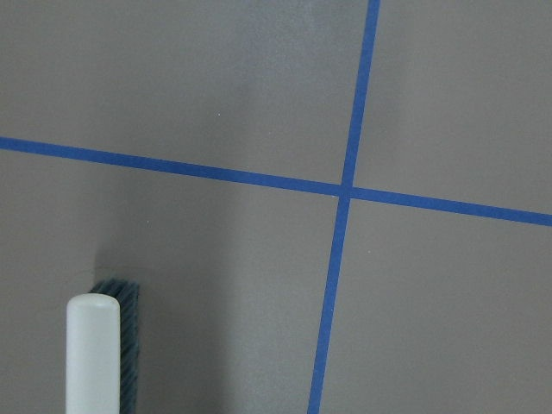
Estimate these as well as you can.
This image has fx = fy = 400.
Input: Please tell me the depth of the brush located at (93, 353) as seen from the camera. Reply in plain English.
Output: Maybe 28.8 cm.
Input: Report the point-to-point distance between the point at (441, 116) and the brush located at (93, 353). Reply in plain English.
Output: Straight line: 33.4 cm.
Input: Length of the straight line joining the point at (523, 181) and the point at (150, 17)? Reply in plain English.
Output: About 34.9 cm.
